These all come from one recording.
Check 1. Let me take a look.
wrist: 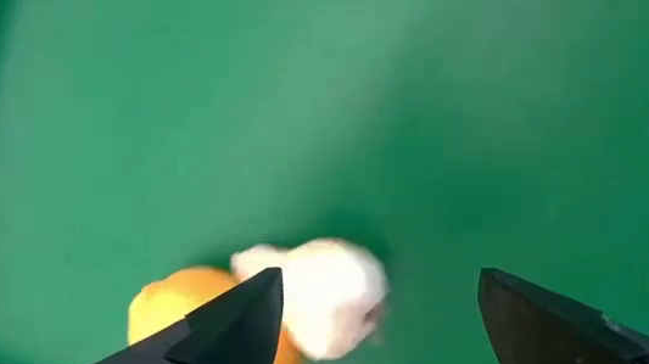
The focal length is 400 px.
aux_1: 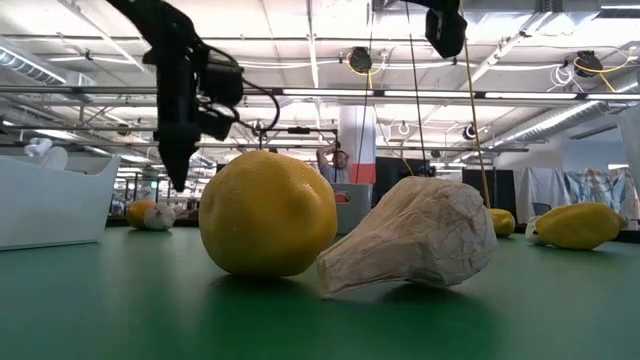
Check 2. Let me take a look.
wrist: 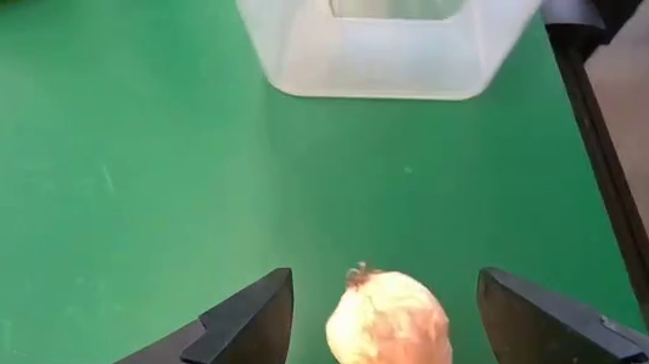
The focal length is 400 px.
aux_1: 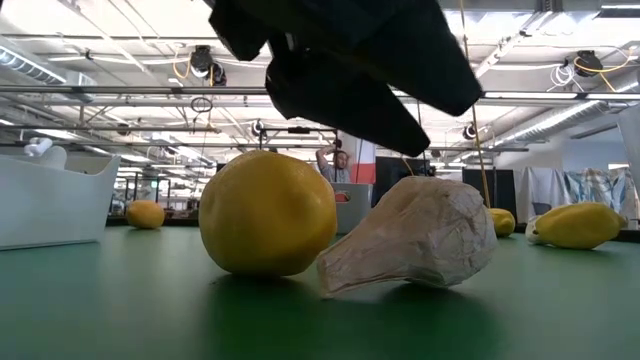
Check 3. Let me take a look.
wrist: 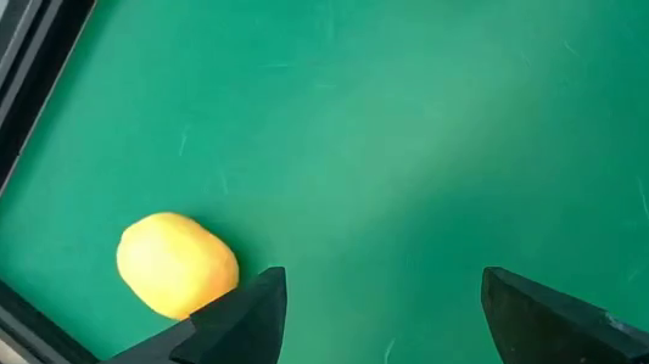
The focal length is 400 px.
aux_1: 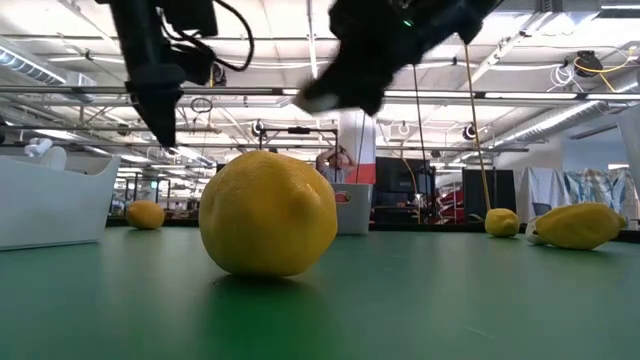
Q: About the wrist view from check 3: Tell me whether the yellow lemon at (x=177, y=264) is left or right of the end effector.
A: Looks like left.
